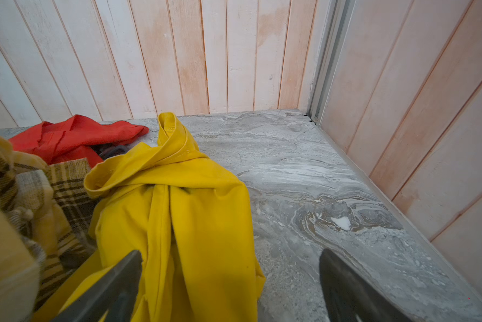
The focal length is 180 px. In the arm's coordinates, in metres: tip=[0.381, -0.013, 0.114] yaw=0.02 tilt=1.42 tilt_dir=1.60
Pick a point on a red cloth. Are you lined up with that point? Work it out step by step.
Red cloth: at (60, 142)
Going straight down, the gripper lands at: (231, 305)
Error right in the image ≈ -0.231 m
Error up in the image ≈ 0.167 m
Image right, in the arm's axes = (cos(yaw), sin(yaw)) = (cos(0.02), sin(0.02)) = (1.000, 0.020)
Image up, in the arm's axes = (-sin(yaw), cos(yaw)) = (-0.020, 1.000)
Move = error right × image right + error up × image up = -0.231 × (1.000, 0.020) + 0.167 × (-0.020, 1.000) = (-0.234, 0.162) m
Target = tip + move = (0.381, -0.013) + (-0.234, 0.162) = (0.147, 0.149) m
Length of the move = √((-0.234)² + 0.162²) = 0.285 m
Lined up (within 0.02 m)? 0.285 ≥ 0.02, so no
